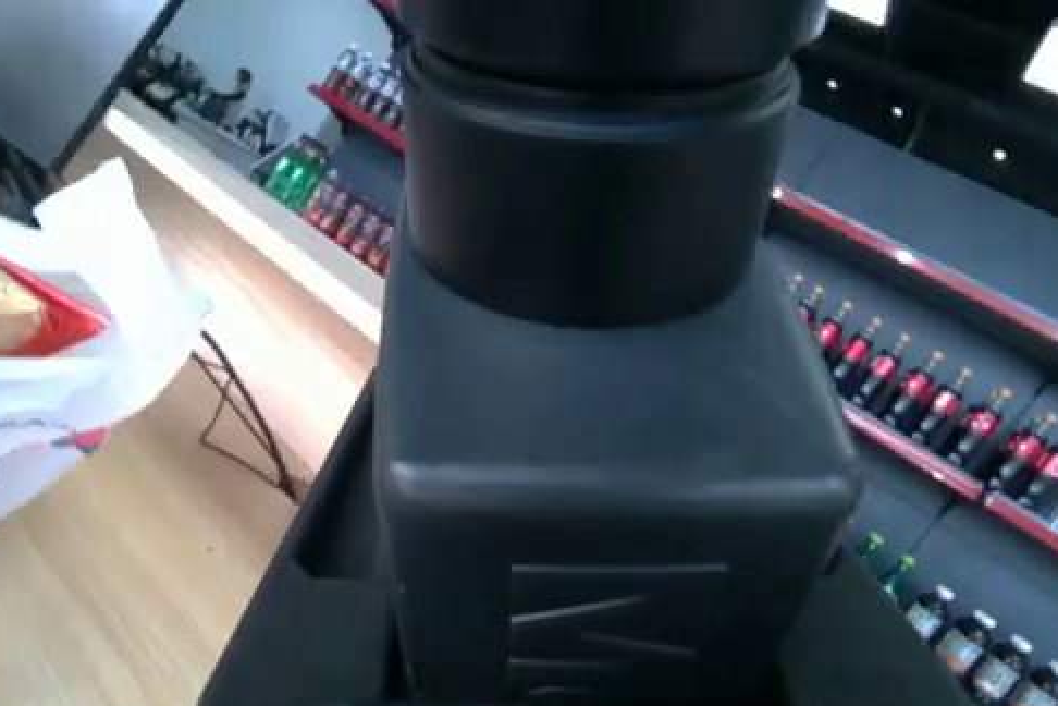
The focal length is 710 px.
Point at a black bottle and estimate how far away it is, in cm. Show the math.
Pixel: (913, 393)
Edge pixels: (895, 425), (934, 352)
Size in pixels = √((934 − 895)² + (425 − 352)²) = 83 px
Real size ≈ 19.5 cm
Distance = focal length × real size / size in pixels = 710 × 19.5 / 83 = 166.8 cm
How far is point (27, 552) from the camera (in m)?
0.353
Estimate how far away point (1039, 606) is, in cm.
157.3
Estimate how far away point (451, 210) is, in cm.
6.2
